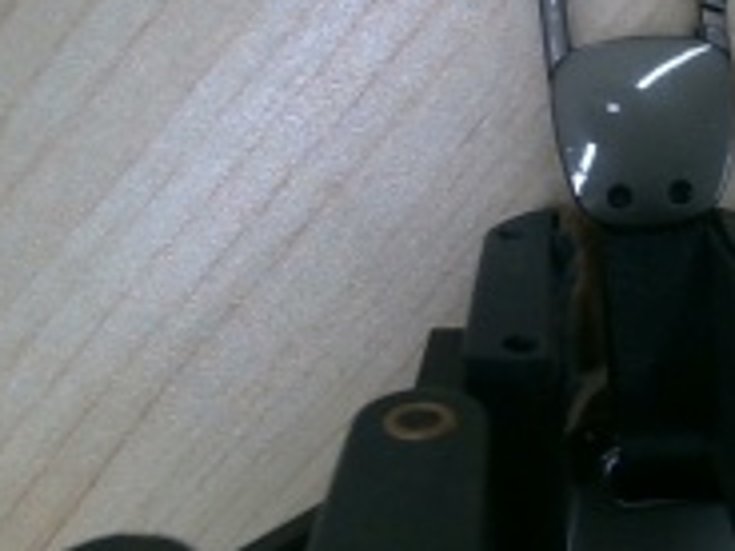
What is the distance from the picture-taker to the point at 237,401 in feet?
0.39

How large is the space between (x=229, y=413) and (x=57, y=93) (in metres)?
0.04

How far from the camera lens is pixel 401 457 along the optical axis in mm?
66

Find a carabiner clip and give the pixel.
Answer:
(637,37)

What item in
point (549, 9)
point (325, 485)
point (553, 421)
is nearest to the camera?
point (553, 421)

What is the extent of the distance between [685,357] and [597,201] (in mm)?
18

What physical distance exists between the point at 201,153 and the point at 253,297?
0.02 metres

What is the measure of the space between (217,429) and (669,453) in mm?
62

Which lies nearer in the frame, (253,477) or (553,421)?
(553,421)

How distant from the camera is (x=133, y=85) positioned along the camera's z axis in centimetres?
11.2

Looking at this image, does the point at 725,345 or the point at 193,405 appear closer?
the point at 725,345

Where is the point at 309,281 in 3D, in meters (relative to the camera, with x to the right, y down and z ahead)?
(-0.007, 0.001, 0.114)

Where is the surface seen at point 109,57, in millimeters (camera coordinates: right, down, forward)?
(-30, -27, 111)

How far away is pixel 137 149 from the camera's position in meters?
0.11

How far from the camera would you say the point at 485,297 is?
78 millimetres

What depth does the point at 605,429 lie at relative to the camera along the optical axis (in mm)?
88

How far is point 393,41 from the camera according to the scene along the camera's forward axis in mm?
104

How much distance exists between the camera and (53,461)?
127 mm
